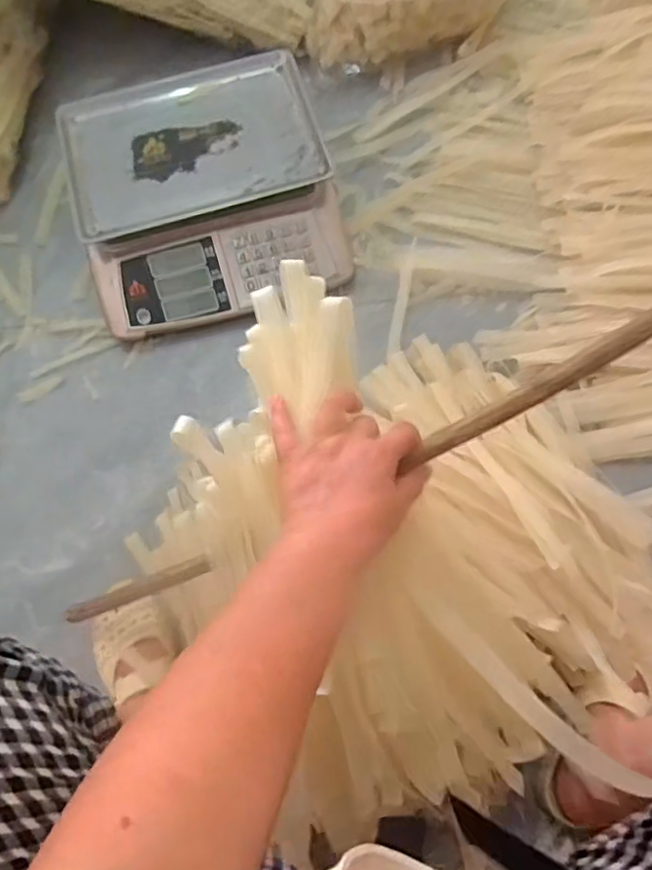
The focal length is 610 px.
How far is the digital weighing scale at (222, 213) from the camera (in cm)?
84.1
